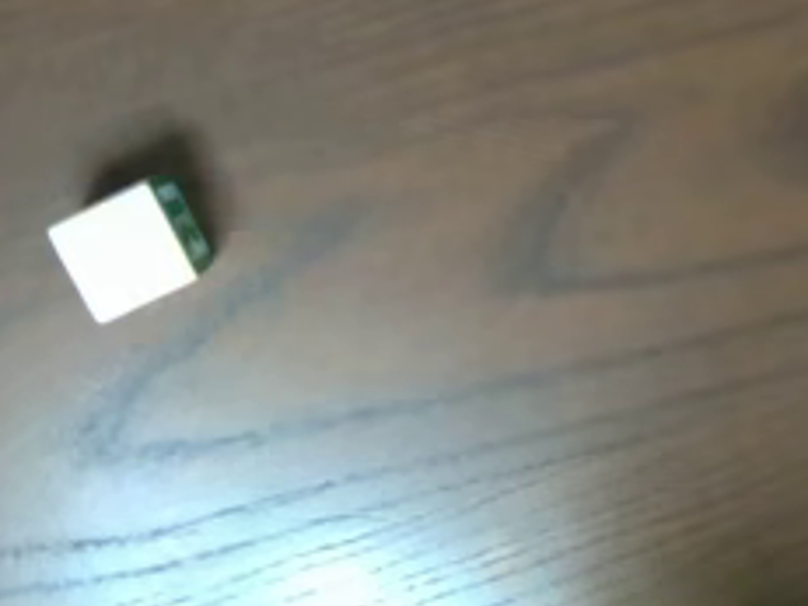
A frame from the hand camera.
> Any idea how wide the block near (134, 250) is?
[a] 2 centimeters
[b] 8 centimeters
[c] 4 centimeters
c
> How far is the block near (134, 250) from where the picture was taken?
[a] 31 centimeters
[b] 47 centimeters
a
